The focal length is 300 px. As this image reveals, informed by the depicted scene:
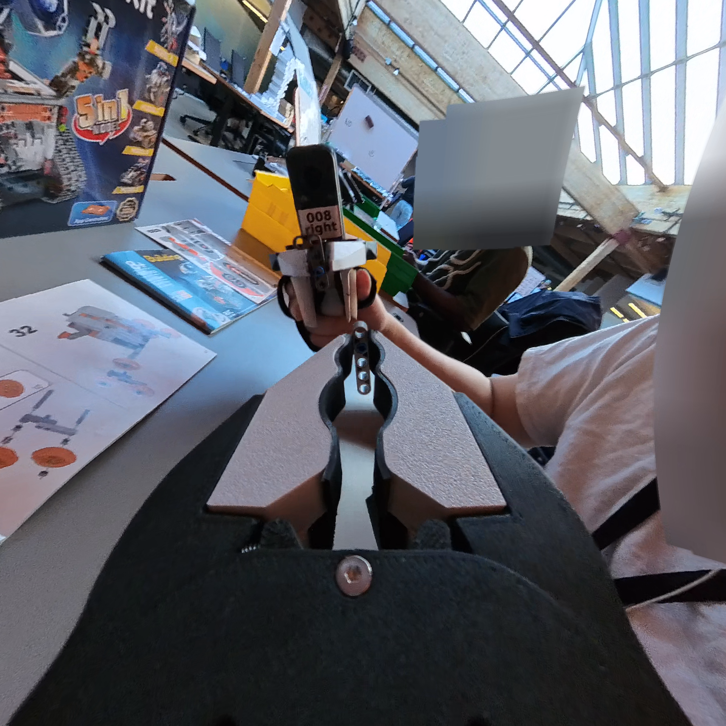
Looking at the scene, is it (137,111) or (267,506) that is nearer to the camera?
(267,506)

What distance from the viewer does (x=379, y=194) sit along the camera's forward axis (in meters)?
3.688

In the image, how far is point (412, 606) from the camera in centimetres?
4.7

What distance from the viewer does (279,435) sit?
0.081 metres

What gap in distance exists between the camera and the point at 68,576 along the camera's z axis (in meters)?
0.140

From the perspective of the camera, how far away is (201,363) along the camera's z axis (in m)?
0.278

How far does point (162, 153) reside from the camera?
0.613 meters

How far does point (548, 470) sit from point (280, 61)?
576.7 cm

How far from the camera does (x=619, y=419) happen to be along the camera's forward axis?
29.4 cm

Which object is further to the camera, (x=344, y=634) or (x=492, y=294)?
(x=492, y=294)

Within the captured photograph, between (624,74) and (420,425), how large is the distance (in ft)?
25.671

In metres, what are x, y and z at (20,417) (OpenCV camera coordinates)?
(-0.188, 0.030, 0.167)

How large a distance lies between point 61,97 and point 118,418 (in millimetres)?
242

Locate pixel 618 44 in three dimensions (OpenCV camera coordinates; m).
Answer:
(3.934, -4.906, 4.685)

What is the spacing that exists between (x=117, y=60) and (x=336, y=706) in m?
0.403

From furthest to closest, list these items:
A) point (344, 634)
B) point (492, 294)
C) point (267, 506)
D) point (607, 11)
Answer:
1. point (607, 11)
2. point (492, 294)
3. point (267, 506)
4. point (344, 634)

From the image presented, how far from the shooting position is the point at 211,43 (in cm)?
354.9

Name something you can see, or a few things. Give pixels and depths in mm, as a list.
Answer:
- grey table [243,345]: 332 mm
- kit box [78,110]: 241 mm
- open instruction booklet [78,377]: 204 mm
